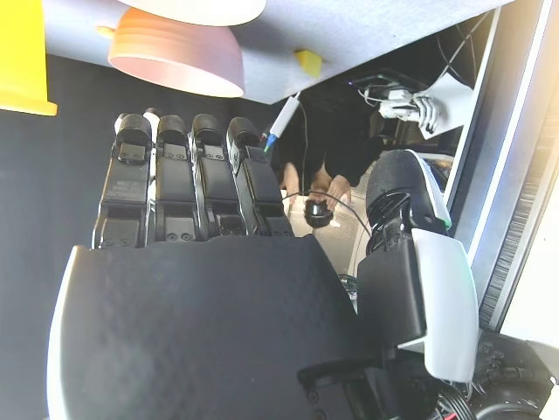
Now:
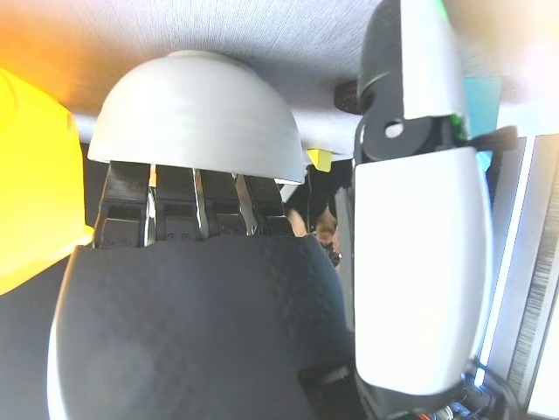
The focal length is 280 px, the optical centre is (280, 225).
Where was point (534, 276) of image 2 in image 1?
[520, 198]
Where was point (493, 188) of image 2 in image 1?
[488, 112]
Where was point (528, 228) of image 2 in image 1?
[520, 150]
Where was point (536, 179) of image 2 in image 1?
[533, 99]
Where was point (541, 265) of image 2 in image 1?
[528, 187]
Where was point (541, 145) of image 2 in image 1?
[542, 62]
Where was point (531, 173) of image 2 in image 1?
[529, 93]
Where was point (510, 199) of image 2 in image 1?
[504, 121]
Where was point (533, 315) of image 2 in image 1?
[514, 238]
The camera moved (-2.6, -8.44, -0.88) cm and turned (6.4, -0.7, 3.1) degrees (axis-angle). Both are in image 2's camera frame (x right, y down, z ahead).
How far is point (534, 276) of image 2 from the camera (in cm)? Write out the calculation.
Match in image 1: (520, 198)
Lens distortion: too large to triangulate
Depth ≈ 37.0 cm
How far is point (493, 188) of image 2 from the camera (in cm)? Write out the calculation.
Match in image 1: (488, 112)
Lens distortion: too large to triangulate
Depth ≈ 43.2 cm
